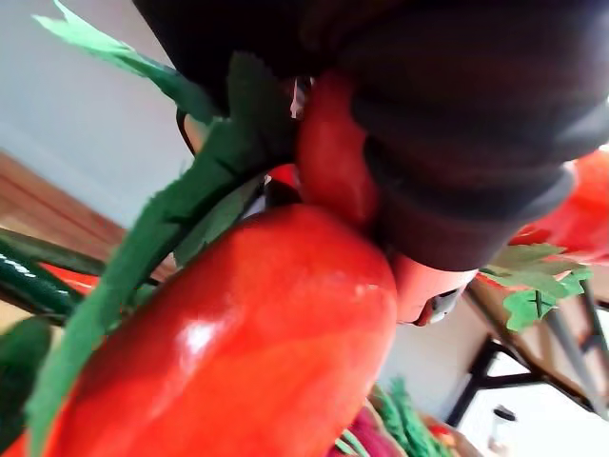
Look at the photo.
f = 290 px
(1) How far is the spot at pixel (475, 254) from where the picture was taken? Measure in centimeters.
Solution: 7.4 centimeters
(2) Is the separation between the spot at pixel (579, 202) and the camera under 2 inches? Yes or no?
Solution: no
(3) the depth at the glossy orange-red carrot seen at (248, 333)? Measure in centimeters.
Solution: 6.7 centimeters
